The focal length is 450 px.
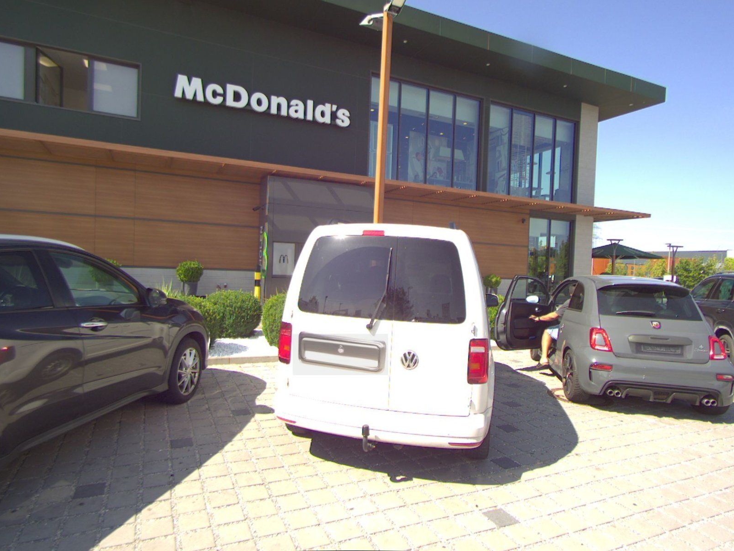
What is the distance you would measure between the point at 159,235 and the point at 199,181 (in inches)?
77.0

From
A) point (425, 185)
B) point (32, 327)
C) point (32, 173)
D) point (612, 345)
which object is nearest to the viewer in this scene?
point (32, 327)

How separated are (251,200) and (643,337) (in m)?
11.7

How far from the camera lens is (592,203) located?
18.7 metres

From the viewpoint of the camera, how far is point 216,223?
1373 cm

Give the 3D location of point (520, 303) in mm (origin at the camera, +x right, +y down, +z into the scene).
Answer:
(2337, 412, 6933)

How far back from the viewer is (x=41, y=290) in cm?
296

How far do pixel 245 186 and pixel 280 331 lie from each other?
37.6ft

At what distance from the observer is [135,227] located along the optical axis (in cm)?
1274

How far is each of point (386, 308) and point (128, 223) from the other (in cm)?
1186

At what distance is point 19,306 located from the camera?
2.77 meters

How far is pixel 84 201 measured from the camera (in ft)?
39.9

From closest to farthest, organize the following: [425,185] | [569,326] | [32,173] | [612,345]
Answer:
[612,345] → [569,326] → [32,173] → [425,185]

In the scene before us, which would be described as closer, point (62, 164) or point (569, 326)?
point (569, 326)

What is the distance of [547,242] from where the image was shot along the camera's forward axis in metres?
20.1

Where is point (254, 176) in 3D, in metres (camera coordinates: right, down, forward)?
(-3.54, -3.01, 14.19)

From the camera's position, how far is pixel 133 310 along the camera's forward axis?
371 centimetres

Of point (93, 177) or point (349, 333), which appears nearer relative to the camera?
point (349, 333)

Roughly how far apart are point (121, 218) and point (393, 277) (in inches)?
468

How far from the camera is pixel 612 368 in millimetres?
4963

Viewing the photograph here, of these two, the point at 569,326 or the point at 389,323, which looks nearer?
the point at 389,323

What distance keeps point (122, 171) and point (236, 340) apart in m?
7.81

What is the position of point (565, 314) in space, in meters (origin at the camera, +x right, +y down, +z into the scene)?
(2.53, 0.48, 5.85)
